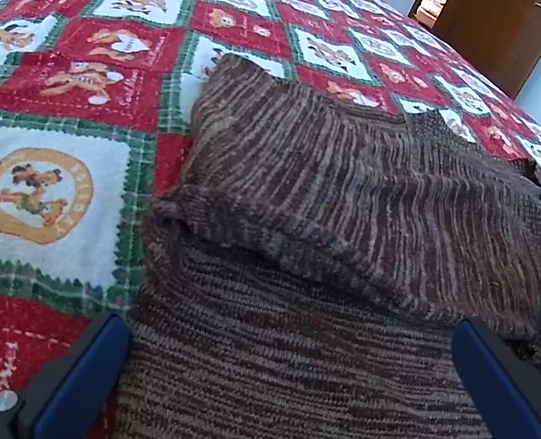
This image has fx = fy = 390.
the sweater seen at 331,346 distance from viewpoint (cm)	12.2
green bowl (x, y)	not in view
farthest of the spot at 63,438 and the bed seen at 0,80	bed seen at 0,80
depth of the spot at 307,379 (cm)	11.0
